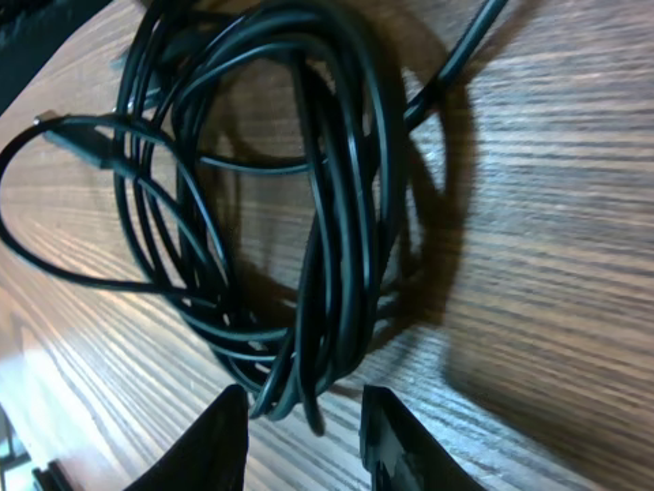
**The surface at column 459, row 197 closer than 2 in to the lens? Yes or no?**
no

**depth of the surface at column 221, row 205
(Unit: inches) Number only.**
6.1

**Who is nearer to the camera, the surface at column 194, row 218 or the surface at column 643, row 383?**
surface at column 643, row 383

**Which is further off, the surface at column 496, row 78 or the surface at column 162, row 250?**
surface at column 162, row 250

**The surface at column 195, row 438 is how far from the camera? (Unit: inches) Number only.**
2.7

